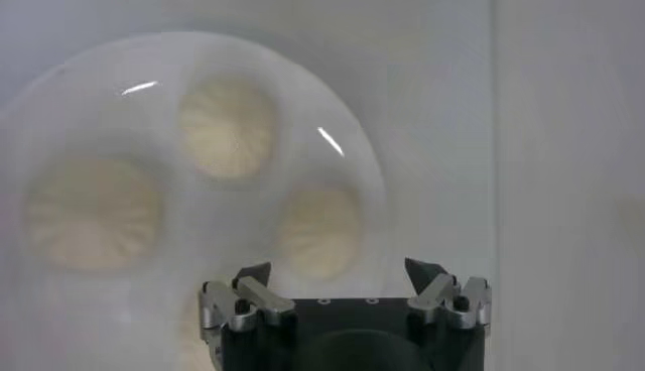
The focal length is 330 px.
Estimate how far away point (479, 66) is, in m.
0.409
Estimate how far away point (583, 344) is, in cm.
31.7
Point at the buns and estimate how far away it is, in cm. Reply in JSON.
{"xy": [228, 126], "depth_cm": 28.3}
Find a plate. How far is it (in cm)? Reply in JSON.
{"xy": [91, 301], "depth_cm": 23.9}
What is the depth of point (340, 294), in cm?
31.4
